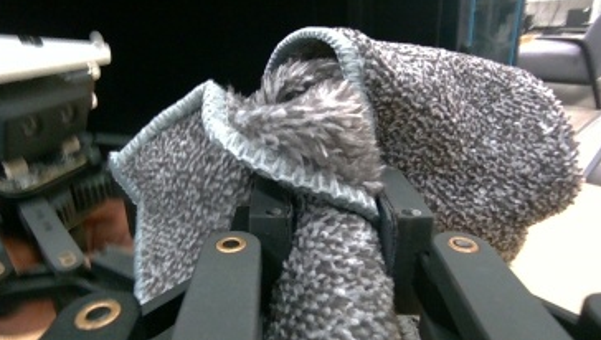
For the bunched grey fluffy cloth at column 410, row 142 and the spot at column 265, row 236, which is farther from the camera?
the bunched grey fluffy cloth at column 410, row 142
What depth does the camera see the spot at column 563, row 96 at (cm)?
approximately 289.6 centimetres
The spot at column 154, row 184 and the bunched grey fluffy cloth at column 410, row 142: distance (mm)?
approximately 80 millimetres
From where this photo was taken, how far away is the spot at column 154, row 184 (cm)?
approximately 11.5 centimetres
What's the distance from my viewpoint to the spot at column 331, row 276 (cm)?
approximately 7.2 centimetres
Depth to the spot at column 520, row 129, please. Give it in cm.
approximately 10.7 centimetres
